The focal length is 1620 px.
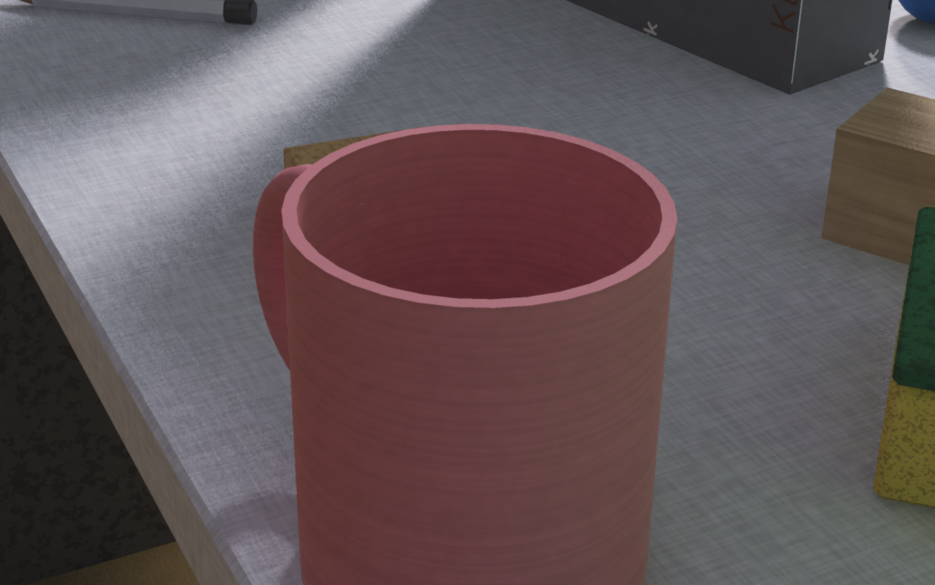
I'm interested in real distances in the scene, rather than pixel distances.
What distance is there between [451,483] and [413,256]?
0.075m

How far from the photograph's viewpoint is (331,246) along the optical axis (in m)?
0.356

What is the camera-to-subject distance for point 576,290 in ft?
0.989

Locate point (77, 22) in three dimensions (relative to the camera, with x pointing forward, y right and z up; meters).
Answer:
(0.666, -0.161, 0.111)

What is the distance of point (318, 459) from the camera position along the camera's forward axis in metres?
0.334

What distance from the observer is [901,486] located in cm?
39.2

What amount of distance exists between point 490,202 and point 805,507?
0.108 meters

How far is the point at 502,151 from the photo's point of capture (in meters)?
0.365

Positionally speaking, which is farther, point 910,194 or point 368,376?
point 910,194

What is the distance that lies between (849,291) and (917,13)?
0.742 feet

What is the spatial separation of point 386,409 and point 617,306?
4.9cm

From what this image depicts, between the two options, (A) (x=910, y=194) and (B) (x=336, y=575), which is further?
(A) (x=910, y=194)

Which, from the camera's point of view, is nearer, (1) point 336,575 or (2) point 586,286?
(2) point 586,286

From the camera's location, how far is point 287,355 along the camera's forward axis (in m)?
0.398

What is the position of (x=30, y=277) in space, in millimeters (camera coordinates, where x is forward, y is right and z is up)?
(1217, -329, 11)

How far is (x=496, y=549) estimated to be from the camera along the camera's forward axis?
1.066ft

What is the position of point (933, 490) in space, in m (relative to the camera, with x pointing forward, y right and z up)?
(0.389, 0.112, -0.048)

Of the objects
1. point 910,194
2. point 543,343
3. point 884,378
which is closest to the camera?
point 543,343

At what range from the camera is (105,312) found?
0.469 metres

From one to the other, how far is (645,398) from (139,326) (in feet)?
0.611

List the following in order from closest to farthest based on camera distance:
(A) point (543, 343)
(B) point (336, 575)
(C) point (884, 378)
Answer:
(A) point (543, 343) → (B) point (336, 575) → (C) point (884, 378)

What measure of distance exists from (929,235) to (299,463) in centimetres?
18.7

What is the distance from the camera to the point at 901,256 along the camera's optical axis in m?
0.498
